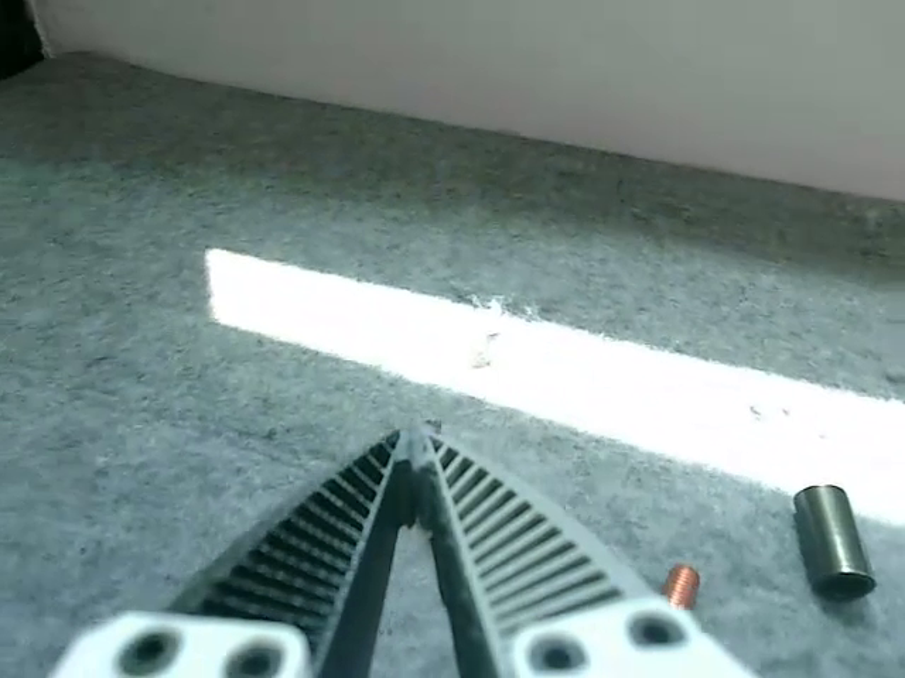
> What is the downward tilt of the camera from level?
43°
